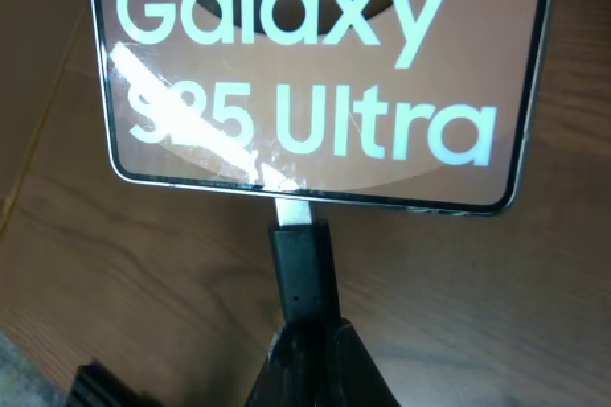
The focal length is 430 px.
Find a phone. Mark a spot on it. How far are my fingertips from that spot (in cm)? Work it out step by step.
Where the fingertips would meet: pixel (302, 358), depth ≈ 9.5 cm
Phone: pixel (316, 82), depth ≈ 8.1 cm
Ahead = object depth − fingertip depth = 8.1 − 9.5 = -1.4 cm
Right of the fingertips ≈ 0.3 cm
Down from the fingertips ≈ -5.7 cm
Total distance = √(ahead² + right² + down²) = √((-1.4)² + 0.3² + (-5.7)²) = 5.9 cm
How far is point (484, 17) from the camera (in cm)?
7.3
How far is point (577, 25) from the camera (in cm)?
34.9
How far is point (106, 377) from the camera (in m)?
0.545
